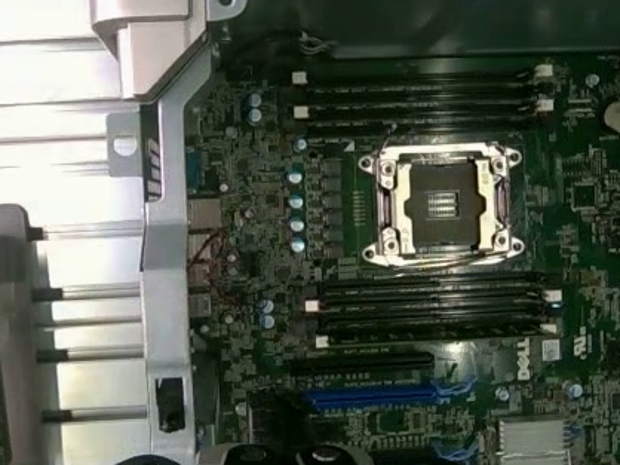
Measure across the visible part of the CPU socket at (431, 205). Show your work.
Actual size ≈ 8.3 cm
Edges: (375, 207), (509, 203)
Size in the image = √((509 - 375)² + (207 - 203)²) = 134 px
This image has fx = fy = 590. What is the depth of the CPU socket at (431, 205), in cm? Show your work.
Depth = focal length · actual size / size in the image = 590 · 8.3 / 134 = 36.5 cm
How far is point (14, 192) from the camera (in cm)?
37.3
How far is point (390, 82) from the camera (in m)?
0.355
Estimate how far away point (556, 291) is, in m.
0.347
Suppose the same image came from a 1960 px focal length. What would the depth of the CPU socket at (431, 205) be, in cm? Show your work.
Depth = focal length · actual size / size in the image = 1960 · 8.3 / 134 = 121.4 cm
